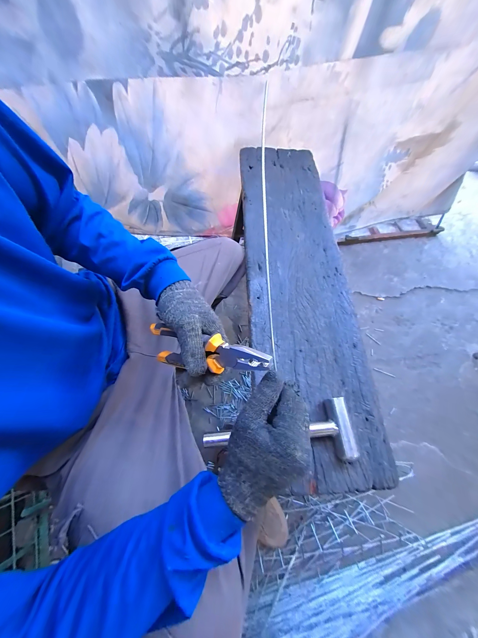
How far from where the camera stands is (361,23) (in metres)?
0.61

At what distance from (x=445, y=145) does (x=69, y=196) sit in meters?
1.39

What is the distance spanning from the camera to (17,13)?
42.1 centimetres

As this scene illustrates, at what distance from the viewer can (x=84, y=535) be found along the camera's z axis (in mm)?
264

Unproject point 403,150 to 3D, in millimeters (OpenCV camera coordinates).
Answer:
(670, -685, 868)

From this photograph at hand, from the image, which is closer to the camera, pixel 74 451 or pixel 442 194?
pixel 74 451

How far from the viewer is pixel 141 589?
0.20 m

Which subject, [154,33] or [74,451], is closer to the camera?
[74,451]

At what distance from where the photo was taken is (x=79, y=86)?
20.42 inches

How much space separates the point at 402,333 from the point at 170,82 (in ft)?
3.89

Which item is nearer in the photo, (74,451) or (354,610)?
(74,451)

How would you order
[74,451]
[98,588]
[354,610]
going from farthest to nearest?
1. [354,610]
2. [74,451]
3. [98,588]

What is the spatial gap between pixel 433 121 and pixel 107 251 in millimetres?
1208

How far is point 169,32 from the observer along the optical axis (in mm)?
523

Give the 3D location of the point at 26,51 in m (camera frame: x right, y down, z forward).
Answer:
(-0.452, -0.569, 0.453)

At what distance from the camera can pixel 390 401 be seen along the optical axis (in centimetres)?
80.0

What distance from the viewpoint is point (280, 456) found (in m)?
0.21

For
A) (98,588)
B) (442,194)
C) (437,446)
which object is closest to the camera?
(98,588)

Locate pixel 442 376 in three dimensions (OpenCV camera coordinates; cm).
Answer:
(79.5, 22.6, 83.5)

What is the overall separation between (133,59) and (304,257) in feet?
2.15

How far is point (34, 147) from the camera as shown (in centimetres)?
23.7

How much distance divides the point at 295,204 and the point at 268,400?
59.3cm

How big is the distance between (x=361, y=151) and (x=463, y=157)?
49.0 cm
